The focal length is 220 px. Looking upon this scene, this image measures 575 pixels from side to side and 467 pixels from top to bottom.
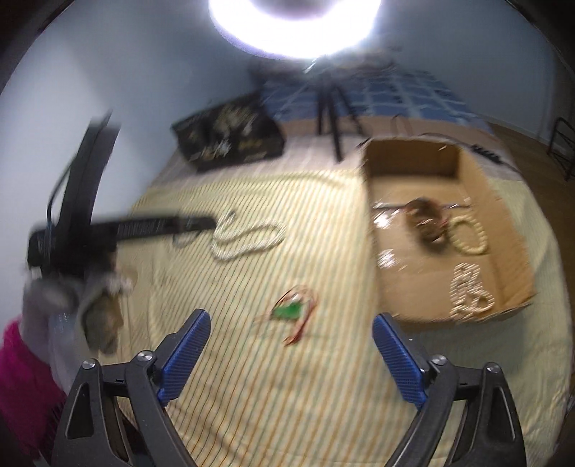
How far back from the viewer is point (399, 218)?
26.0 centimetres

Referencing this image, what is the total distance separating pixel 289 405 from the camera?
178mm

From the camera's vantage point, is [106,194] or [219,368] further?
[106,194]

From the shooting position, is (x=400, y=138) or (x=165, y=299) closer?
(x=400, y=138)

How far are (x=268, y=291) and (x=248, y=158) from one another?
312 mm

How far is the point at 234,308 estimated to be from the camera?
0.256 metres

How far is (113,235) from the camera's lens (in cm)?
10.7

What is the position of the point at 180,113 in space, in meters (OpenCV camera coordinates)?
(-0.384, -0.481, 0.603)

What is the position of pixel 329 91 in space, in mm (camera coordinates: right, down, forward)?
(71, -279, 314)

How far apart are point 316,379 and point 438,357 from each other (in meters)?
0.149

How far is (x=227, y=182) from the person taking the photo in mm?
417

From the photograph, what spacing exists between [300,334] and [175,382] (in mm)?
166

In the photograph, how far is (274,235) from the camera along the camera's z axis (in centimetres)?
30.4

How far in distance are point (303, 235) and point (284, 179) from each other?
132 millimetres

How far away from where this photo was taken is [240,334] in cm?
23.5

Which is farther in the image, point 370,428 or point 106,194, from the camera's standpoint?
point 106,194

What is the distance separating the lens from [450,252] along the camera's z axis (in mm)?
213

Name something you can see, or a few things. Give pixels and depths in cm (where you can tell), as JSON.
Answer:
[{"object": "red cord", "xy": [300, 326]}, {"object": "box", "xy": [374, 230], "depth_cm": 26.0}]
